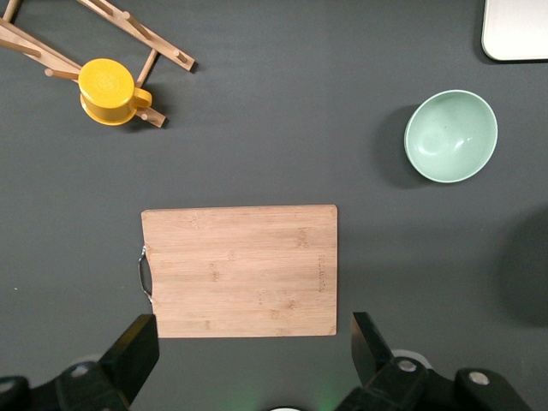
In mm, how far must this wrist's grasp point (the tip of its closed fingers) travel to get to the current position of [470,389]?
98

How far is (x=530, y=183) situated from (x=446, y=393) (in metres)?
0.60

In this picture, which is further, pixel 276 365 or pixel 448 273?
pixel 276 365

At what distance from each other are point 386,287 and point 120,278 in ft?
1.58

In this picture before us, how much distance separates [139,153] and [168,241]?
15.7cm

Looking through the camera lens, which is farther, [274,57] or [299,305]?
[299,305]

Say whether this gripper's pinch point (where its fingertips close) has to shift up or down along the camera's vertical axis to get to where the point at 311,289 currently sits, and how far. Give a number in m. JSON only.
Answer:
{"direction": "down", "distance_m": 0.080}

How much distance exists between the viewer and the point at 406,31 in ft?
1.68

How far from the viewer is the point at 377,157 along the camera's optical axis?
549mm

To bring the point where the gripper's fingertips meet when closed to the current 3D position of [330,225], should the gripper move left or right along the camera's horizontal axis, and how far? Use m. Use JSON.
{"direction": "right", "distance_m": 0.102}

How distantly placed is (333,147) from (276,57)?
168 mm

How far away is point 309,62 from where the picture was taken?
523 mm

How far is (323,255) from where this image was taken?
57.2 cm

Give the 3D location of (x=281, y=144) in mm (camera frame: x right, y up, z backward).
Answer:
(8, 107, -548)

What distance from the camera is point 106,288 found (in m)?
0.60

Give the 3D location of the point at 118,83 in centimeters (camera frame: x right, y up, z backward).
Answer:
(-21.1, 16.7, -43.9)

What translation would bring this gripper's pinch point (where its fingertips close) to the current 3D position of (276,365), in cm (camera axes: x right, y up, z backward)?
(1.1, -23.4, -46.4)

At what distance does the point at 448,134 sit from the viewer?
52.9cm

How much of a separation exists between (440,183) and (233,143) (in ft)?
1.16

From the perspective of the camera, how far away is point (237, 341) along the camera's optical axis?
24.42 inches

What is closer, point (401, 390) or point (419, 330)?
point (401, 390)

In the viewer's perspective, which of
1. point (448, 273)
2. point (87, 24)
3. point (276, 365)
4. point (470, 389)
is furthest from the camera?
point (276, 365)

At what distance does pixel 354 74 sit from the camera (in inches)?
20.66

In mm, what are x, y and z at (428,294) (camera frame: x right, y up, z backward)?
(274, -155, -595)

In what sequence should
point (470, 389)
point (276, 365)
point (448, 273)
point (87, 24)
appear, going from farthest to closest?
point (276, 365)
point (448, 273)
point (87, 24)
point (470, 389)

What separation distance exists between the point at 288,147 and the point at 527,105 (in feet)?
1.28

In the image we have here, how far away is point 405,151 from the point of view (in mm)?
546
